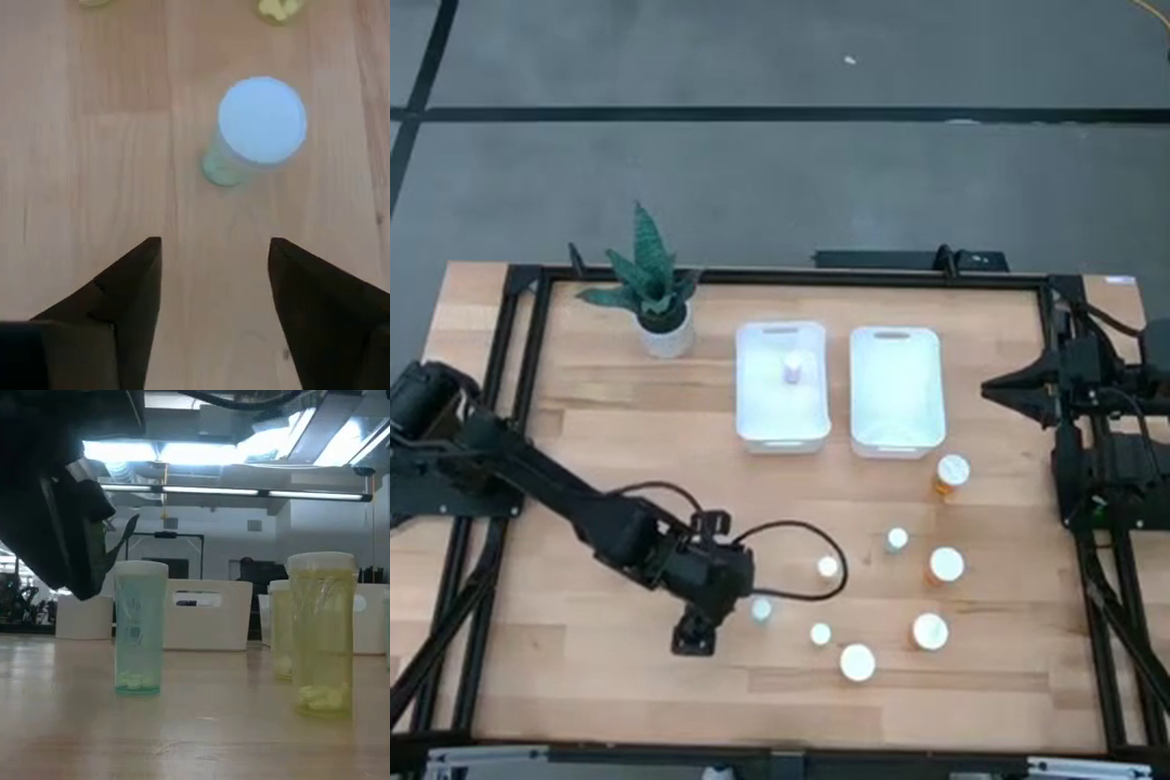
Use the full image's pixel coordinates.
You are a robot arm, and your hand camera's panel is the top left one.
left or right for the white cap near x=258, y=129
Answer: right
